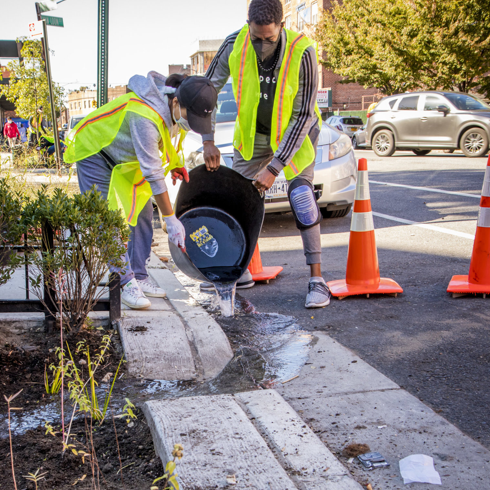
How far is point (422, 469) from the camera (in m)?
1.844
